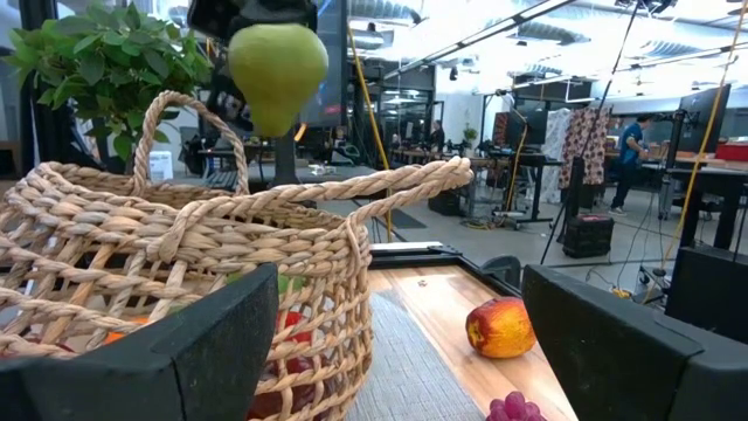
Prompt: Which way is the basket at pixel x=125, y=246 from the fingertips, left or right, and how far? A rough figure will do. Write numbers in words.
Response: one hundred thirty-three millimetres to the left

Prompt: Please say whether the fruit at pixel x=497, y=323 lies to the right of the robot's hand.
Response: yes

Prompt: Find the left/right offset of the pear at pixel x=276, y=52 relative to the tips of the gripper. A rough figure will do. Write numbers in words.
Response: eighty-nine millimetres to the left

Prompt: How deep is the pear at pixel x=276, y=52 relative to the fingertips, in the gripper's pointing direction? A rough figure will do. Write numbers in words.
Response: two hundred thirty-nine millimetres

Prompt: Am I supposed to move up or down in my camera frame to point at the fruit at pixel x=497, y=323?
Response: down

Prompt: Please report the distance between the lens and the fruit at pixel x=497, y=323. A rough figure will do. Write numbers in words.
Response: four hundred sixty-three millimetres

